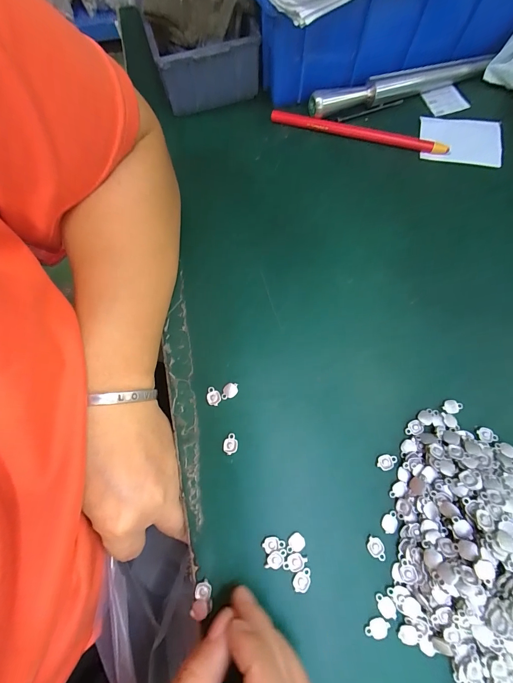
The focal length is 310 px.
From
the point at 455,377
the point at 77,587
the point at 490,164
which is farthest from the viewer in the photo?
the point at 490,164

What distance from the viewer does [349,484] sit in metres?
0.209

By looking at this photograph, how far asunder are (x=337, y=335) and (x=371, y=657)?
0.199 m

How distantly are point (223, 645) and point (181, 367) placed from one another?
6.34 inches

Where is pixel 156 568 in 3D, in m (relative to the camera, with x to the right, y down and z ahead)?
(-0.091, 0.206, 0.279)

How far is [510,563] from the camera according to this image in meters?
0.170

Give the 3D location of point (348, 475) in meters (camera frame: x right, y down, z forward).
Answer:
(0.063, 0.092, 0.211)

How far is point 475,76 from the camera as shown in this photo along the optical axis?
30.6 centimetres

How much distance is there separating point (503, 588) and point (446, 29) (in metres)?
0.436

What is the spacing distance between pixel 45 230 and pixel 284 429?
0.207 m

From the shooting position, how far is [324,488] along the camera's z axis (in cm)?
20.9

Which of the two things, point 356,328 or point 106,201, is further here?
point 356,328

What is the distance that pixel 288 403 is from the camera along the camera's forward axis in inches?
8.89

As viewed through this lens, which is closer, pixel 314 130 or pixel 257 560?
pixel 257 560

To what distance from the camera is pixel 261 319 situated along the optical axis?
249mm

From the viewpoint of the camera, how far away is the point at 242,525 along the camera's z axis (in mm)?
202

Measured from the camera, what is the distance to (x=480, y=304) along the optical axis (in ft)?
0.792

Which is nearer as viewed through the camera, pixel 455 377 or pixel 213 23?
pixel 455 377

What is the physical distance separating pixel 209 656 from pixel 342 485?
11.5 centimetres

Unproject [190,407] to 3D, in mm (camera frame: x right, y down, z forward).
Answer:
(-49, 49, 226)

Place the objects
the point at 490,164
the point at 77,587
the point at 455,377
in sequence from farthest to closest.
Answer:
the point at 490,164, the point at 455,377, the point at 77,587

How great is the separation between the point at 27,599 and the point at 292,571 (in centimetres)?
14.1

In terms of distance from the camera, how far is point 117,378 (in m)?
0.192
